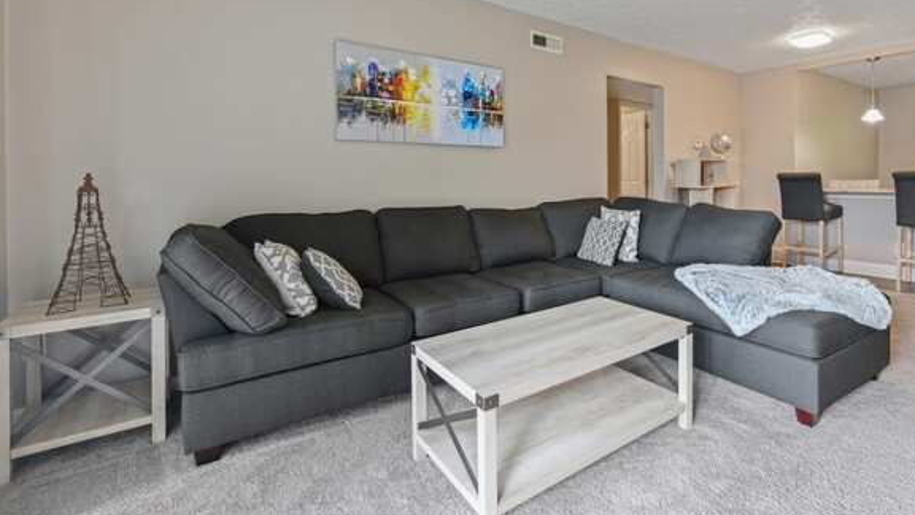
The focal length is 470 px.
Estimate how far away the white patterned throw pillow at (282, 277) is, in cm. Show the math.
Edges: (268, 240), (310, 315)
Real span ≈ 38.3 cm
Span in pixels = √((310 − 268)² + (315 − 240)²) = 86 px
Distance = focal length × real span ÷ span in pixels = 470 × 38.3 ÷ 86 = 209.3 cm
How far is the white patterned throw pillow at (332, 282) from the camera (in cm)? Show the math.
Edges: (301, 254), (360, 309)
Real span ≈ 38.1 cm
Span in pixels = √((360 − 301)² + (309 − 254)²) = 81 px
Distance = focal length × real span ÷ span in pixels = 470 × 38.1 ÷ 81 = 221.1 cm
